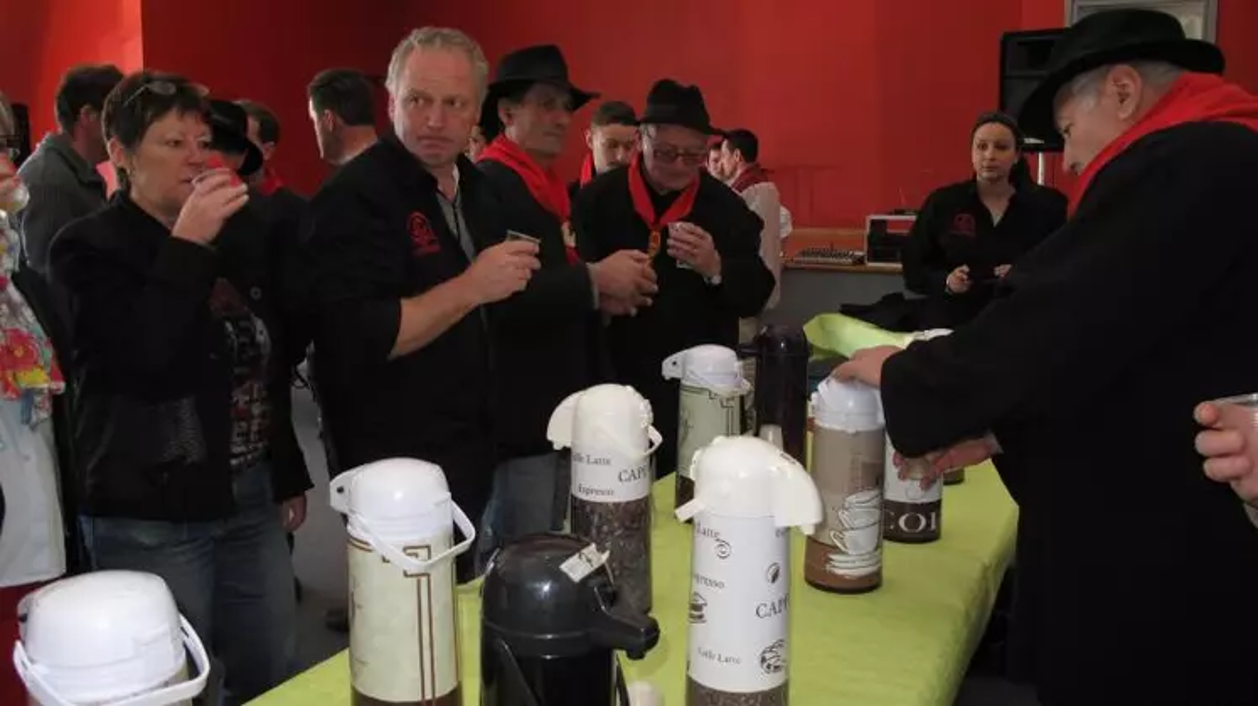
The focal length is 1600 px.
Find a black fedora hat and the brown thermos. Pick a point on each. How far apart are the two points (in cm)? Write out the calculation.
Black fedora hat: at (1114, 49), depth ≈ 263.5 cm
Brown thermos: at (847, 489), depth ≈ 269.3 cm
Difference in the image plane ≈ 84.5 cm
Depth difference = 269.3 - 263.5 = 5.8 cm
Distance = √(difference in the image plane² + depth difference²) = √(84.5² + 5.8²) = 84.7 cm
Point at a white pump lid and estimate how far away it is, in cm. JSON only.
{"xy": [751, 484], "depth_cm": 219.4}
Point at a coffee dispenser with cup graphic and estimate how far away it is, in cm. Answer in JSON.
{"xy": [612, 479], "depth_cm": 251.3}
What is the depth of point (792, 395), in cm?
336.4
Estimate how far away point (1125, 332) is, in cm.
250.1
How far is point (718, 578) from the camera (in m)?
2.210
